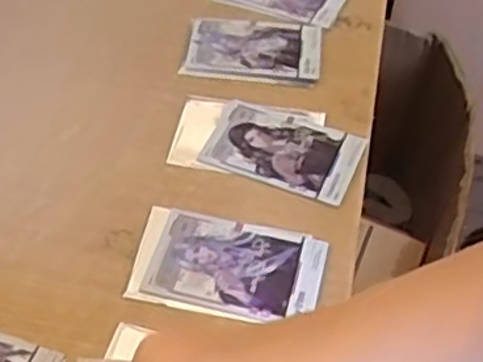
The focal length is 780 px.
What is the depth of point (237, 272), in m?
0.46
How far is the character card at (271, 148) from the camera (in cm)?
51.9
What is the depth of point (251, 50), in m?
0.59
